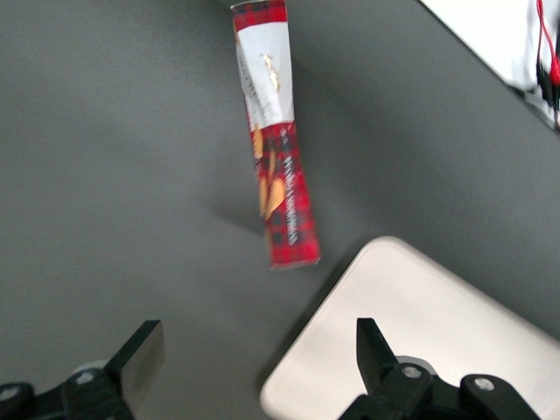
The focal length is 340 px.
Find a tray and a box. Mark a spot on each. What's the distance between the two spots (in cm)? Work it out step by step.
Tray: at (420, 341), depth ≈ 42.7 cm
Box: at (272, 141), depth ≈ 28.2 cm
Offset in the image plane ≈ 28.7 cm
Depth offset = 42.7 - 28.2 = 14.5 cm
Total distance = sqrt(offset in the image plane^2 + depth offset^2) = sqrt(28.7^2 + 14.5^2) = 32.2 cm
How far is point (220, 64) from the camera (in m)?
0.353
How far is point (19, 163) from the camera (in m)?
0.356
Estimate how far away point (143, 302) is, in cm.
39.4
